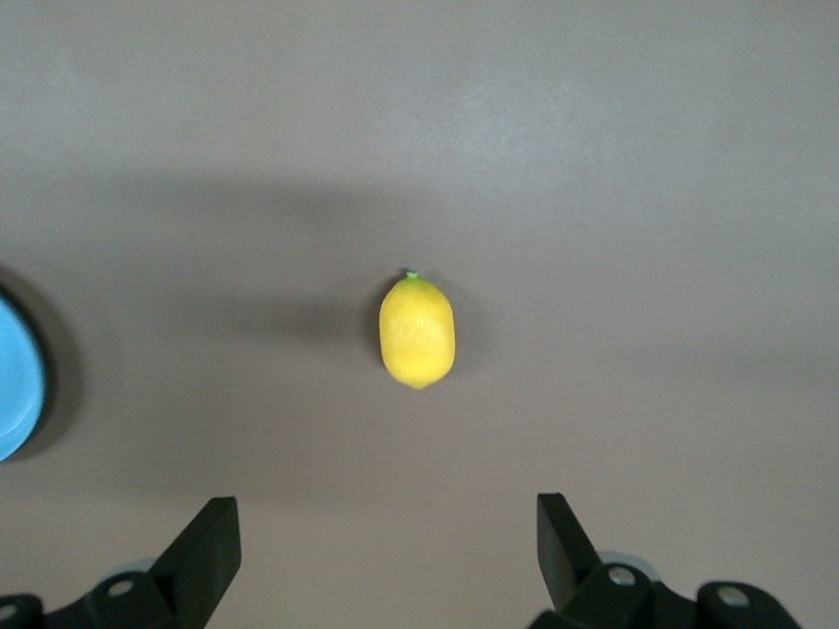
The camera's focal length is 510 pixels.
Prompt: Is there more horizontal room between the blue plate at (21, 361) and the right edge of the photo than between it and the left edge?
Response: Yes

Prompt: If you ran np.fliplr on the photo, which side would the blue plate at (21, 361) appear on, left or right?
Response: Right

